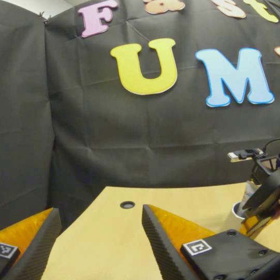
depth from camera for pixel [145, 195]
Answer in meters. 0.762 meters.
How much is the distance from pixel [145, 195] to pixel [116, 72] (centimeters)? 82.8 centimeters.
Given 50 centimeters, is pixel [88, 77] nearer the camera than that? No.
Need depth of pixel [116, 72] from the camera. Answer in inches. 37.3 inches.
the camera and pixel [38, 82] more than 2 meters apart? No.
